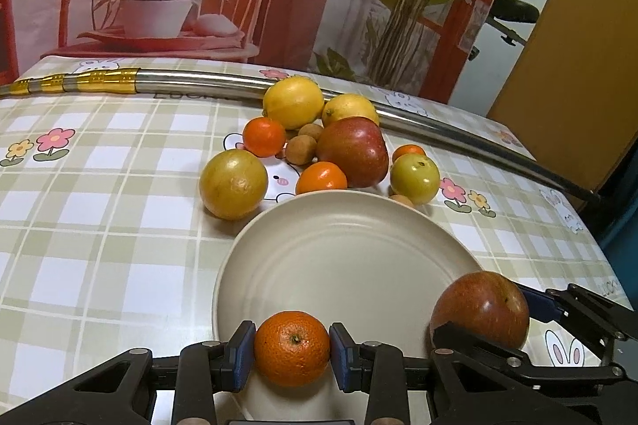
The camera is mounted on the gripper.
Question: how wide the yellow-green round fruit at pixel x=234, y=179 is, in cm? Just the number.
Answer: 4.3

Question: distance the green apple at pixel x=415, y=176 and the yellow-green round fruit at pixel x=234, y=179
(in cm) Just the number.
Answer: 15.4

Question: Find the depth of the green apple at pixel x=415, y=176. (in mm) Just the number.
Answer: 262

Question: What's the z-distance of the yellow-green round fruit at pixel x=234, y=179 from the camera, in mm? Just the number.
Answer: 203

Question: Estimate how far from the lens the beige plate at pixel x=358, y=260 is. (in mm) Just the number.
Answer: 226

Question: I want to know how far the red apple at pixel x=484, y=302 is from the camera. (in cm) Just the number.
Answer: 15.5

